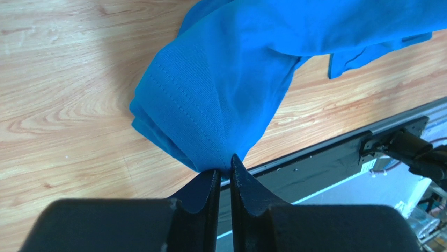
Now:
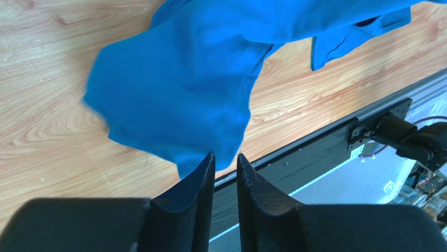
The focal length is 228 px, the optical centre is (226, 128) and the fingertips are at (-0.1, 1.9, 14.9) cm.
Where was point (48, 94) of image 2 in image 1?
[83, 76]
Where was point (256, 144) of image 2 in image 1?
[268, 146]
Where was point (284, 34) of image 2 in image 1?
[312, 47]
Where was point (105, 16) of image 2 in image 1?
[142, 9]
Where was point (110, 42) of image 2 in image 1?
[143, 33]
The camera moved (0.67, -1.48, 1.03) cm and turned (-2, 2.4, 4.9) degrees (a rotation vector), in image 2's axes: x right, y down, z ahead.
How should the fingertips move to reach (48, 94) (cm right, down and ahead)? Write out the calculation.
Match in image 1: (83, 76)
Lens distortion: small
Corrected for the turn = (83, 76) rotated by (2, -2.4, -4.9) degrees = (64, 79)
Disparity in x = 64 - 48 = 16 px
Pixels from centre = 64 - 226 = -162 px
Depth = (focal length * move right - pixels from centre * move ahead) / disparity = (228 * 0.67 - (-162) * 1.03) / 16 = (152.76 - (-166.86)) / 16 = 319.62 / 16 = 20.0 cm
Right of the camera: about -15.9 cm
Down from the camera: about -3.0 cm
From the fingertips = (right, down, depth) - fingertips = (-15.9, -3.0, 20.0) - (-0.1, 1.9, 14.9) = (-15.8, -4.9, 5.1) cm
Between the fingers? no
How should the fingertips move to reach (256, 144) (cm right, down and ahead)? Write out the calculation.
Match in image 1: (268, 146)
Lens distortion: small
Corrected for the turn = (268, 146) rotated by (2, -2.4, -4.9) degrees = (259, 135)
Disparity in y = 135 - 144 = -9 px, too small to triangulate
Depth by eye: about 37.0 cm
Right of the camera = (x - centre x) * depth / focal length = (256 - 226) * 37.0 / 228 = 4.9 cm
Down from the camera = (y - centre y) * depth / focal length = (144 - 128) * 37.0 / 228 = 2.6 cm
From the fingertips = (right, down, depth) - fingertips = (4.9, 2.6, 37.0) - (-0.1, 1.9, 14.9) = (5.0, 0.7, 22.1) cm
Between the fingers? no
